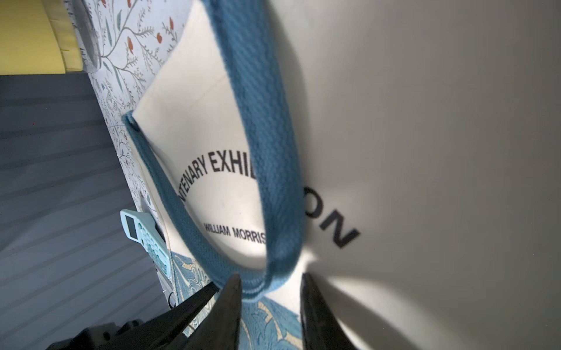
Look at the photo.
**What's the left-right separation from the fingertips to the canvas bag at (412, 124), in millimeters? Tell me briefly.**
About 36 millimeters right.

**In the gripper's frame, where vertically is the canvas bag compared with the gripper's line of pointing, in millimeters? Answer in a sentence.**
That's 75 millimeters up, gripper frame.

**Still short of the light blue calculator after the jaws advance 100 millimeters straight ahead?**
yes

**The light blue calculator sits on which side of the fingers, left or right? Tell me briefly.**
Should be left.

